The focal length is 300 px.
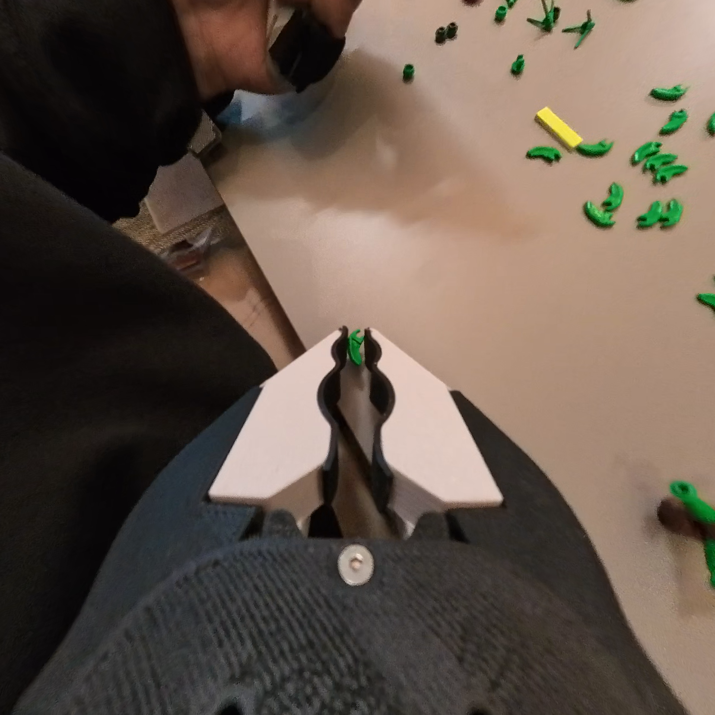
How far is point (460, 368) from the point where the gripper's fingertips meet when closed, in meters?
0.06

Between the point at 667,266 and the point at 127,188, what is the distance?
0.978 feet

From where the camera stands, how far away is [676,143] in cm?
17.7

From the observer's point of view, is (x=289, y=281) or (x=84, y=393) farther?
(x=289, y=281)

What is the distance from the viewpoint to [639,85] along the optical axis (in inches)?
7.37

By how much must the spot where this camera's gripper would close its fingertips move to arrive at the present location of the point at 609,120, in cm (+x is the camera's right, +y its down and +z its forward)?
(15.5, -13.1, 3.1)

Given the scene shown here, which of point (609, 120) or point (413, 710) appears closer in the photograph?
point (413, 710)

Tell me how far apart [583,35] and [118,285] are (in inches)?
12.33

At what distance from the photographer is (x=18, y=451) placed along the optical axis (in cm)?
9.6

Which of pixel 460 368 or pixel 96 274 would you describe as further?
pixel 460 368

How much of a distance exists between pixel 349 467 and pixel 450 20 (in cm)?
30.6

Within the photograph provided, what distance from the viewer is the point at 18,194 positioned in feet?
0.34

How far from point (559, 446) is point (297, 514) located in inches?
5.48

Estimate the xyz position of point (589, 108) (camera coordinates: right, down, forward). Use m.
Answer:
(0.145, -0.155, 0.187)

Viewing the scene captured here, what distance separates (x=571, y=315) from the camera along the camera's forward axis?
0.531 ft

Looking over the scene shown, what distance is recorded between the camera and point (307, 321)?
0.17 m

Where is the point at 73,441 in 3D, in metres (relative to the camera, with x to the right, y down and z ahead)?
(-0.100, 0.030, 0.106)

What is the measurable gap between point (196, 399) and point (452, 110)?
0.23 m

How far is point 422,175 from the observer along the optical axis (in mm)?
187

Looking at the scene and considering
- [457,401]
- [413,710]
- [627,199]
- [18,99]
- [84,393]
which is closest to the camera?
[413,710]

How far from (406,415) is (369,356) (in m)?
0.05

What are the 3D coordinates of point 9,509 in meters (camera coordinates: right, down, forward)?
(-0.104, 0.045, 0.090)

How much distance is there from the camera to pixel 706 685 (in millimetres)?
125

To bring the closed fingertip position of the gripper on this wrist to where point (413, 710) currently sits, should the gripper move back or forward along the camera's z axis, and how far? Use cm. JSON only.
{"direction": "back", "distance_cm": 11.6}

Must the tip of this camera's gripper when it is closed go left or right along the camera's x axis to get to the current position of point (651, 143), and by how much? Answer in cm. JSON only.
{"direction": "right", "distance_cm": 17.1}

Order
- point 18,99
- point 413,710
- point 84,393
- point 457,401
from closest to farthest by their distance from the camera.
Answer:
point 413,710
point 457,401
point 84,393
point 18,99

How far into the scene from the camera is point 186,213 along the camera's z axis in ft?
0.68
